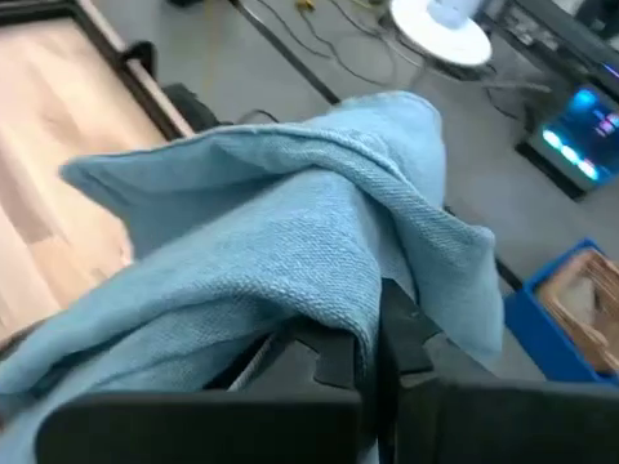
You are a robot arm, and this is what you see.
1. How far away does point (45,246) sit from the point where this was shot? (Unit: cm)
roughly 47.8 cm
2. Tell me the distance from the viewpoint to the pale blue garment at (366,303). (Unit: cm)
roughly 8.4 cm
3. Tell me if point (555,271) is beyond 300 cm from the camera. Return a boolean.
false
